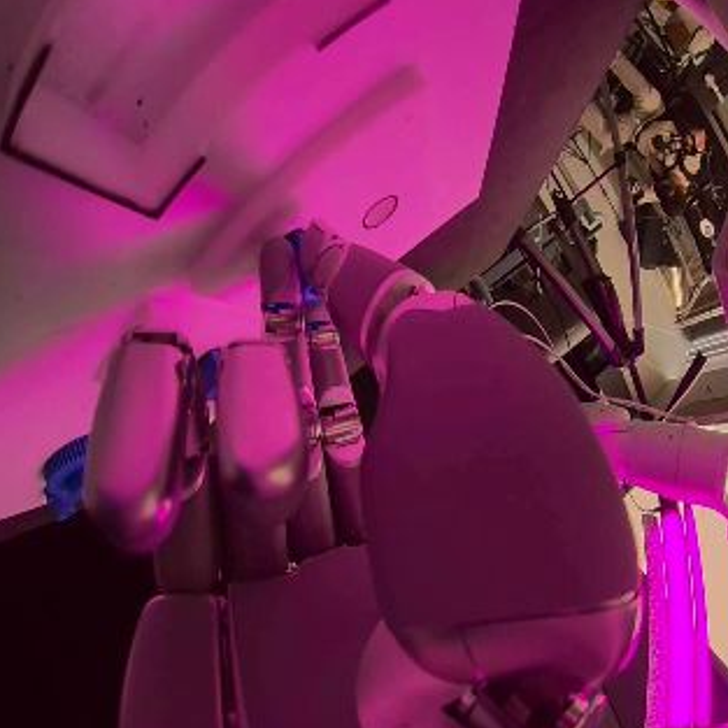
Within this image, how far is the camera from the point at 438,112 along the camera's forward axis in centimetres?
11.9

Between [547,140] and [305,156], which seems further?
[547,140]

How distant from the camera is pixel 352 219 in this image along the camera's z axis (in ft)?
0.492

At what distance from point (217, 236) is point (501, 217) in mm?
356

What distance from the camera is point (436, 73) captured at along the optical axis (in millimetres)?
97

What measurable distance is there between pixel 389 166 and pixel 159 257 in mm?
99

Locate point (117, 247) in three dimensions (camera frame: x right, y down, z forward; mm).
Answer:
(-80, -29, 81)

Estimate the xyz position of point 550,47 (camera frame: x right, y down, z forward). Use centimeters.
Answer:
(9.5, -13.4, 11.2)

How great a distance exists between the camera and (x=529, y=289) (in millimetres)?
1374

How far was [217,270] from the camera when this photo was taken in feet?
0.394

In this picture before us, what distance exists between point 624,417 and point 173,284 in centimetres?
57.2

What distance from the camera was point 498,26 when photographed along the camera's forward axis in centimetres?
8.7

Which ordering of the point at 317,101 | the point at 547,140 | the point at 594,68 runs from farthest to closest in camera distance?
1. the point at 547,140
2. the point at 594,68
3. the point at 317,101

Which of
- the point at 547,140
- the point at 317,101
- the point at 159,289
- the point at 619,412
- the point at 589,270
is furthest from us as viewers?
the point at 589,270

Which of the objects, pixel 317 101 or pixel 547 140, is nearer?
pixel 317 101

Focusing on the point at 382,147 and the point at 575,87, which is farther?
the point at 575,87

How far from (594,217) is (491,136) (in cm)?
152.0

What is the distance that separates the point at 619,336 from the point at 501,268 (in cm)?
75.9

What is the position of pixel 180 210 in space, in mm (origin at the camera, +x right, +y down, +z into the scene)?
(-60, -39, 87)

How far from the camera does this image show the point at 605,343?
559mm

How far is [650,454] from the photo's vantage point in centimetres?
33.4

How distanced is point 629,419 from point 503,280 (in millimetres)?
1128

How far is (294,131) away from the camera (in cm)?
8.9
